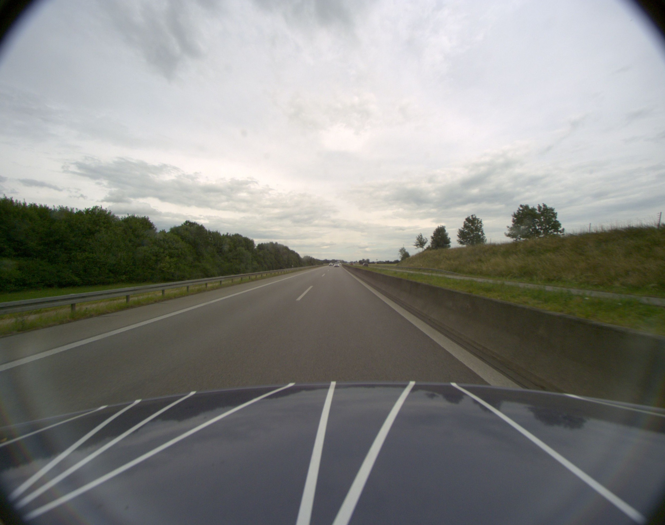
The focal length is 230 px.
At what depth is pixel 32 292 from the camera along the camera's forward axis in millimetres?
31698

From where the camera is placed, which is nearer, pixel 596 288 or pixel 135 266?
pixel 596 288

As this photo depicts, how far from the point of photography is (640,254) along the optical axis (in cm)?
1724

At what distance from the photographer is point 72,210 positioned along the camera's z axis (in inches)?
1825

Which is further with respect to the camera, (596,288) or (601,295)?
(596,288)

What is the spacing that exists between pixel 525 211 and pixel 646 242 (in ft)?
60.5

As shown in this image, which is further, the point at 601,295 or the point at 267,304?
the point at 601,295

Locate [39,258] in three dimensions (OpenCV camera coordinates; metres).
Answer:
(-51.11, -1.14, 40.56)

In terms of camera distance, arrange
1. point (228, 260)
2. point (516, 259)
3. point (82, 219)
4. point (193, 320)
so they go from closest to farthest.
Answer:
1. point (193, 320)
2. point (516, 259)
3. point (82, 219)
4. point (228, 260)

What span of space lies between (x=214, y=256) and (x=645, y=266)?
84.6 m

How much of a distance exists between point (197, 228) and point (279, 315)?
248 ft

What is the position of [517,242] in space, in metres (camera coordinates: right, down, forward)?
(25.46, -3.17, 32.34)

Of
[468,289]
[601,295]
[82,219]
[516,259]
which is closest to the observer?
[468,289]

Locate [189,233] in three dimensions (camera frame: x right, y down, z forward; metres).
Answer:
(-40.54, -8.87, 65.84)

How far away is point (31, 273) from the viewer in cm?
3304

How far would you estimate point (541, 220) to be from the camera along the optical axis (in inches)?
1280

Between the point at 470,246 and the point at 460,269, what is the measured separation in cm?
1253

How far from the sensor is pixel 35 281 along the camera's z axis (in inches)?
1276

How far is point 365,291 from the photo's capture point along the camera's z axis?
42.4 feet

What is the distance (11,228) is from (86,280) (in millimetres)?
12136

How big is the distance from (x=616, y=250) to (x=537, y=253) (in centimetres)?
750

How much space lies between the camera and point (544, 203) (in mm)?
34106

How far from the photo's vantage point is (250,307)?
30.2 ft
